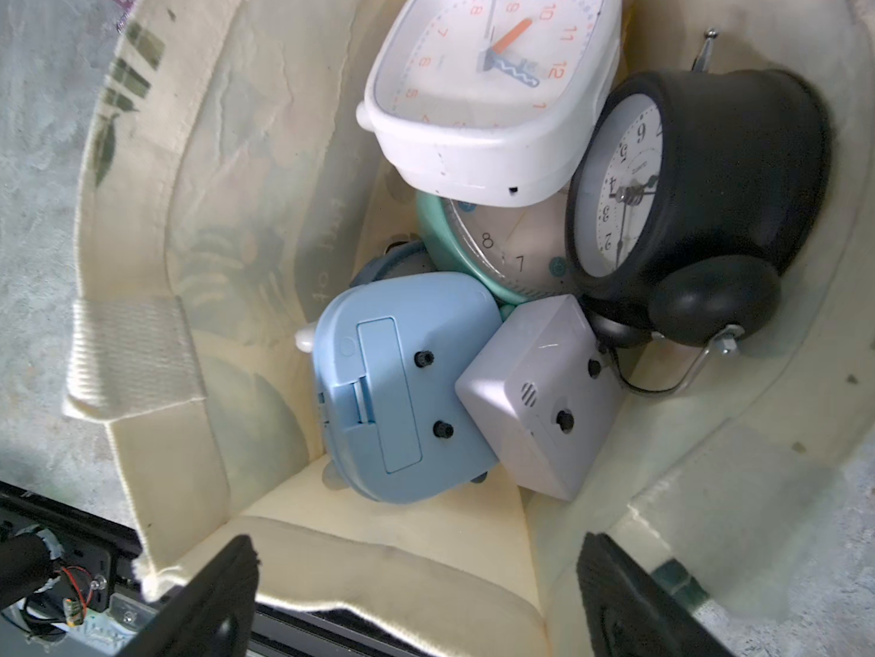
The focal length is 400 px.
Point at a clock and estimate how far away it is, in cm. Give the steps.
Location: (497, 58)
Edges: (365, 92), (608, 92)
Size in pixels = 608 - 365 = 243 px
Physical size: about 9.3 cm
Distance from the camera = focal length * physical size / size in pixels = 400 * 9.3 / 243 = 15.3 cm
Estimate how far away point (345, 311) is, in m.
0.157
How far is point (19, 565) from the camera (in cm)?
41.0
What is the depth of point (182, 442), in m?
0.139
